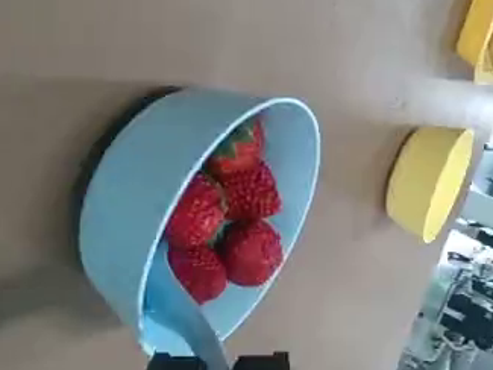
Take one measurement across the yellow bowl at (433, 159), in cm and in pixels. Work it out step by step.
True size ≈ 10.3 cm
Edges: (406, 230), (447, 127)
Size in pixels = √((447 − 406)² + (230 − 127)²) = 111 px
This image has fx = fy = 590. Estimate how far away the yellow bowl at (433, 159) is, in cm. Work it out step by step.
Distance = focal length × true size ÷ size in pixels = 590 × 10.3 ÷ 111 = 54.7 cm
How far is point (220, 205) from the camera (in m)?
0.243
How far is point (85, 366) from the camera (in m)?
0.269
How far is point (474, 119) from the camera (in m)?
0.772
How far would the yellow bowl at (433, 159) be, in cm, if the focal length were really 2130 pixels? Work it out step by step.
Distance = focal length × true size ÷ size in pixels = 2130 × 10.3 ÷ 111 = 197.6 cm
